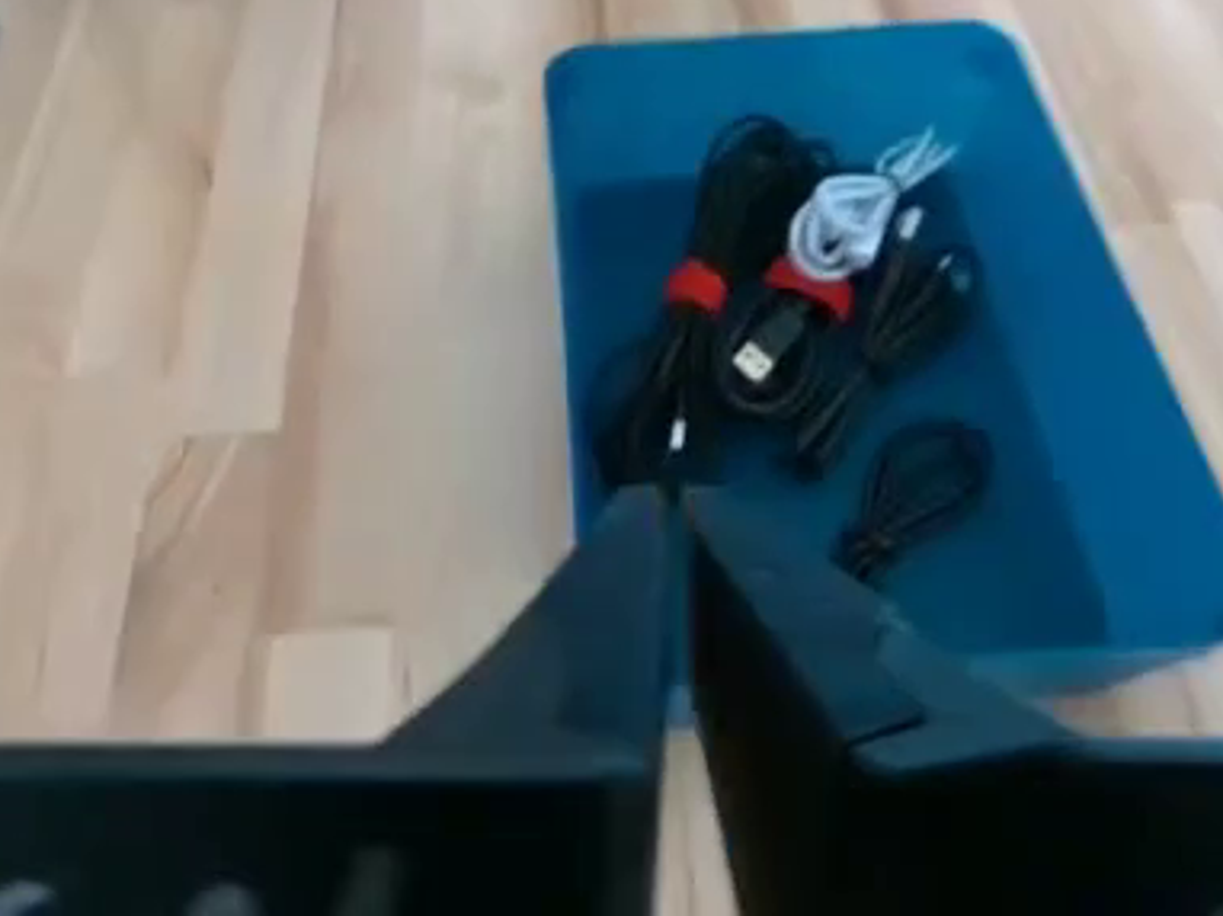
- will need to grip the small black coil, how wide is it
A. 1.7 cm
B. 3.4 cm
- B. 3.4 cm
